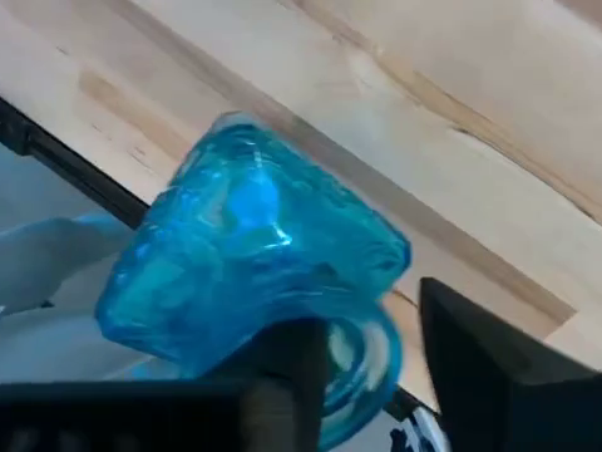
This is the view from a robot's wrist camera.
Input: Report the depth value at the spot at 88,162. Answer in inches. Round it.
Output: 10 in
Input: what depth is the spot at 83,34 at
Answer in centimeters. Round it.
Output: 22 cm
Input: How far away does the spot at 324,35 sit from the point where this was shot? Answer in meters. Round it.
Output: 0.17 m
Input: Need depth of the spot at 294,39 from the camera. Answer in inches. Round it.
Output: 7 in
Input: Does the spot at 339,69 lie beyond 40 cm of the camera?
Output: Nope
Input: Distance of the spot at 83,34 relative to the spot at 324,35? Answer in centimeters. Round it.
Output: 13 cm
